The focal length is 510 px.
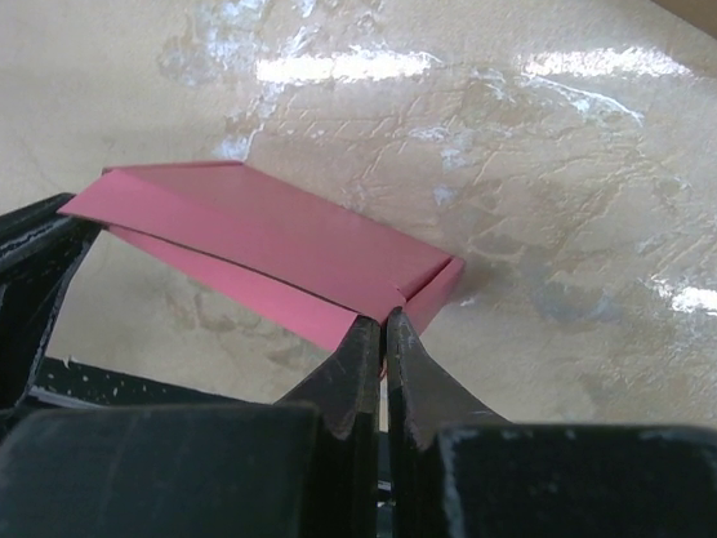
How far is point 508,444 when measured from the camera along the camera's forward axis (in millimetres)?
32

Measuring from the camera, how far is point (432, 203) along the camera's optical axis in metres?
0.227

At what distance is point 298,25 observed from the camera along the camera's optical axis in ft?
0.769

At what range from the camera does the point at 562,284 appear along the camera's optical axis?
0.212 meters

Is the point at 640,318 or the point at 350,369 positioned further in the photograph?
the point at 640,318

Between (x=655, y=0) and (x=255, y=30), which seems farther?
(x=255, y=30)

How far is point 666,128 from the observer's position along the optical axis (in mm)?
184

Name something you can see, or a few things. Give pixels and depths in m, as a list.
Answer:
- paper box [263,248]: 0.173 m

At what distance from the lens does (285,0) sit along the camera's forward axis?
9.23 inches

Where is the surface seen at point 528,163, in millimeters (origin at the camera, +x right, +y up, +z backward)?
(71, 44, -207)

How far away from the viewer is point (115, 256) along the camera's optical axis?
1.022 ft

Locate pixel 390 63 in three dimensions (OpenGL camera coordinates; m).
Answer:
(0.014, 0.090, -0.221)

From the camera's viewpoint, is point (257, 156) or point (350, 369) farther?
point (257, 156)

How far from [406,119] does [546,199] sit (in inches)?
2.75

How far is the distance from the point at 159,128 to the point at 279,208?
0.371 feet

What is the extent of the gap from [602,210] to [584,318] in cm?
4.6

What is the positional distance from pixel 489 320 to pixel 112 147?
229 mm

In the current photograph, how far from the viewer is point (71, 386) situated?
367 mm
